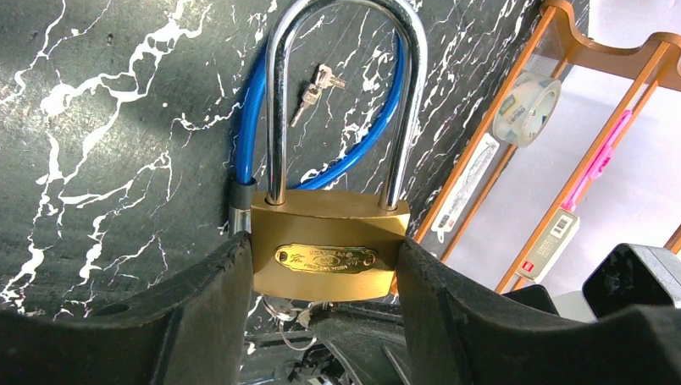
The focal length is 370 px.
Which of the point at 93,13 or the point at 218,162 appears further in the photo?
the point at 218,162

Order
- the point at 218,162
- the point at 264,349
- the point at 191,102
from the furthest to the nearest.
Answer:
the point at 264,349, the point at 218,162, the point at 191,102

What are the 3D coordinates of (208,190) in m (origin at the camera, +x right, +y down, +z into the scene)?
(-0.107, -0.001, 0.295)

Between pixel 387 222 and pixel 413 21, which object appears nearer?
pixel 413 21

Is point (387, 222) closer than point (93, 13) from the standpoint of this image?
Yes

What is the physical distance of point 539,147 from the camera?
2.571ft

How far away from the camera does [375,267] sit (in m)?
0.137

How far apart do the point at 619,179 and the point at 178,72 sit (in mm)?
806

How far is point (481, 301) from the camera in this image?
81 millimetres

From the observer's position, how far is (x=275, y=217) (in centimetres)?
12.7

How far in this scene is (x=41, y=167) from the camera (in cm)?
20.6

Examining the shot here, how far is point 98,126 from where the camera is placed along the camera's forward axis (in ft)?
0.712

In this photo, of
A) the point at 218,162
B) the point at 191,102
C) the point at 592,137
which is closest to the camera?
the point at 191,102

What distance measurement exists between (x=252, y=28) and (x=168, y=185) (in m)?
0.129

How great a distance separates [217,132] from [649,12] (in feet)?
2.475

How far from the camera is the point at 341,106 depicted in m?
0.353

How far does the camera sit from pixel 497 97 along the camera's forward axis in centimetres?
53.9

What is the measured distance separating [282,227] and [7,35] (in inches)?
6.72

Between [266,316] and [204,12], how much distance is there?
1.114 feet

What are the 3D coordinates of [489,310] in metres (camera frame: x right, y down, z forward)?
(0.031, 0.024, 0.075)

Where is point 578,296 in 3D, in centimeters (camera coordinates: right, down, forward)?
(13.5, 5.9, 20.8)

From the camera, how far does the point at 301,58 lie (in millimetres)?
295

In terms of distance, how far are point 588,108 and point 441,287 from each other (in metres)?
0.836
